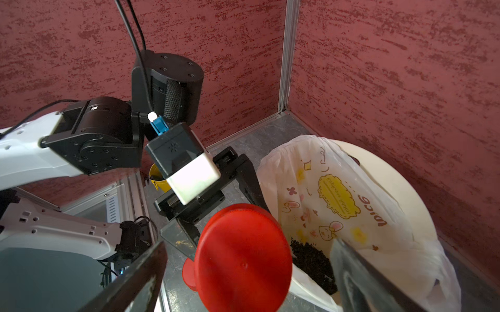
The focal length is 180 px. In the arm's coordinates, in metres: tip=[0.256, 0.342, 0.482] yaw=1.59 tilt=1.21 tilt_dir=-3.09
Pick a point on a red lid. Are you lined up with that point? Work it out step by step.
Red lid: pixel (243, 255)
Where the gripper would land, going straight down: (251, 263)
Gap right in the picture ≈ -0.004 m
Gap up in the picture ≈ 0.003 m
Picture right, in the arm's axes = (cos(yaw), sin(yaw)) = (cos(1.59), sin(1.59)) = (-0.019, 1.000)
Picture up, in the arm's axes = (-sin(yaw), cos(yaw)) = (-1.000, -0.019)
Move = gap right × picture right + gap up × picture up = -0.004 × (-0.019, 1.000) + 0.003 × (-1.000, -0.019) = (-0.003, -0.004) m
Goal = tip + move = (0.256, 0.342) + (-0.003, -0.004) = (0.253, 0.338) m
Distance to move = √((-0.003)² + (-0.004)²) = 0.005 m
Lined up (within 0.02 m)? 0.005 < 0.02, so yes
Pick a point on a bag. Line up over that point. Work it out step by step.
Bag: pixel (325, 202)
Where the gripper would land, going straight down: (251, 263)
Gap right in the picture ≈ 0.155 m
Gap up in the picture ≈ 0.168 m
Picture right, in the arm's axes = (cos(yaw), sin(yaw)) = (cos(1.59), sin(1.59)) = (-0.019, 1.000)
Picture up, in the arm's axes = (-sin(yaw), cos(yaw)) = (-1.000, -0.019)
Move = gap right × picture right + gap up × picture up = 0.155 × (-0.019, 1.000) + 0.168 × (-1.000, -0.019) = (-0.171, 0.152) m
Goal = tip + move = (0.256, 0.342) + (-0.171, 0.152) = (0.085, 0.494) m
Distance to move = √((-0.171)² + 0.152²) = 0.229 m
Lined up before moving (within 0.02 m)? 0.229 ≥ 0.02, so no
